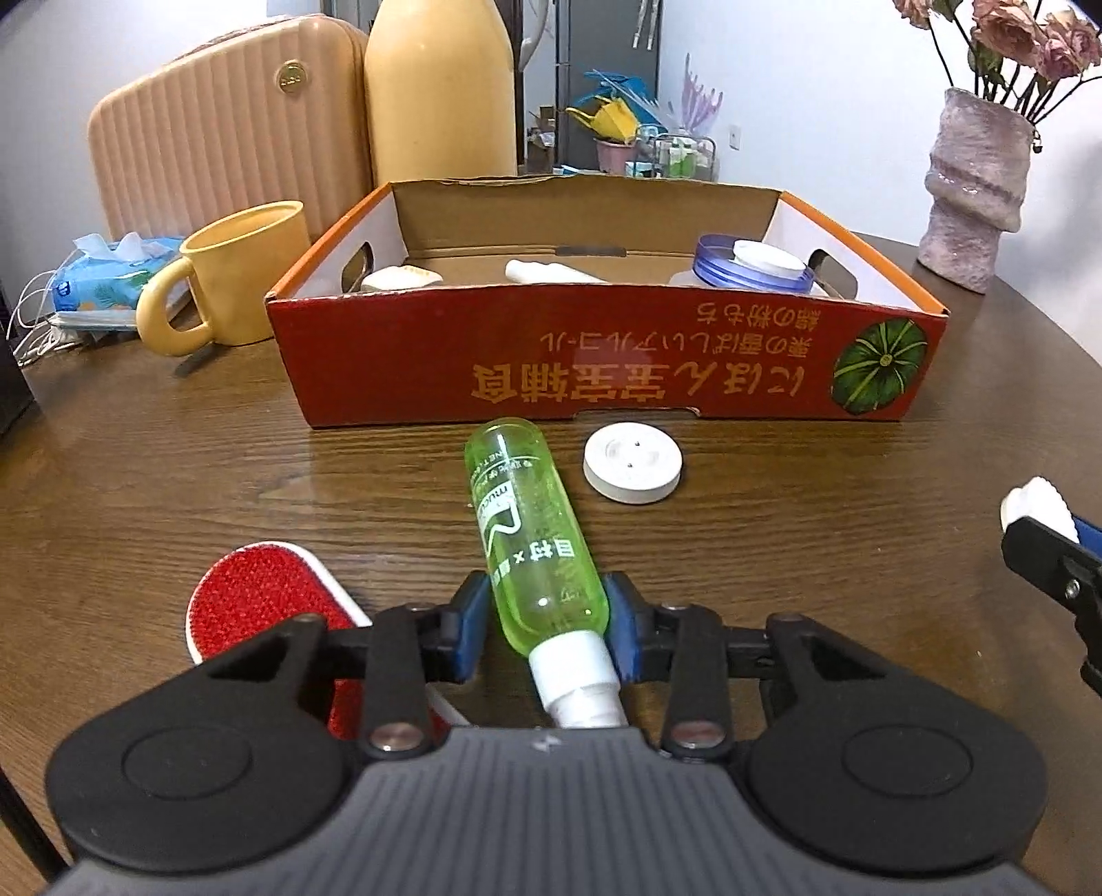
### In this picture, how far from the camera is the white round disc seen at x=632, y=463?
Approx. 20.6 centimeters

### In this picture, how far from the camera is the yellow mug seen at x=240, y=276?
Approx. 27.3 centimeters

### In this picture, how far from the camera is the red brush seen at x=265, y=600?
Approx. 13.3 centimeters

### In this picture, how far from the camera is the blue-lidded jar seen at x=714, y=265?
Approx. 23.7 centimeters

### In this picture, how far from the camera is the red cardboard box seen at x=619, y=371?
Approx. 21.9 centimeters

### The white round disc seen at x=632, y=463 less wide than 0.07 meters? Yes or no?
Yes

